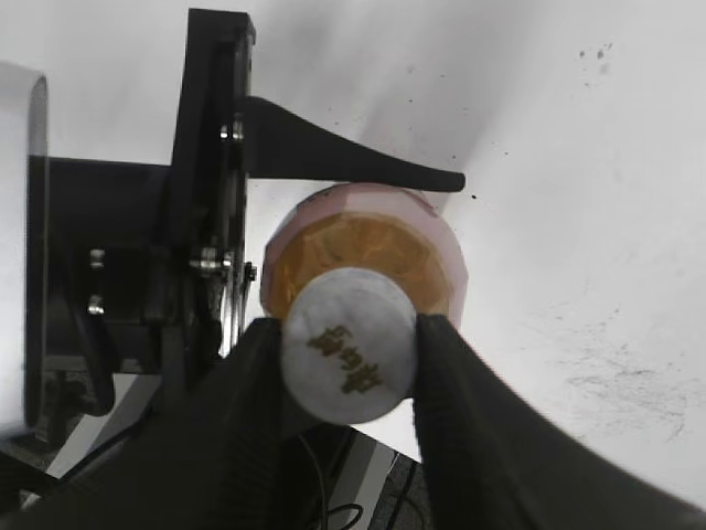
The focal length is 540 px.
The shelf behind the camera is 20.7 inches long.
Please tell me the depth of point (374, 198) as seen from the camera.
That's 0.155 metres.
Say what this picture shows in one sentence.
The picture shows a top-down view of an amber container with a pale round cap among black gripper parts, over a smudged white surface.
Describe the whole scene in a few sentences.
A camera looks down on an amber-coloured container with a round greyish-white cap that has brownish marks on it. Black gripper parts surround it, and a white surface with dark specks and smudges lies beneath. Some dark cables are visible near the bottom edge.
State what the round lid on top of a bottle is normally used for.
It closes the bottle and keeps its contents from spilling.
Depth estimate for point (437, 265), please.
Maybe 0.149 metres.
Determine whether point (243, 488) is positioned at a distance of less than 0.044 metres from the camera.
Nope.
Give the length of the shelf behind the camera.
The shelf is 20.7 inches long.
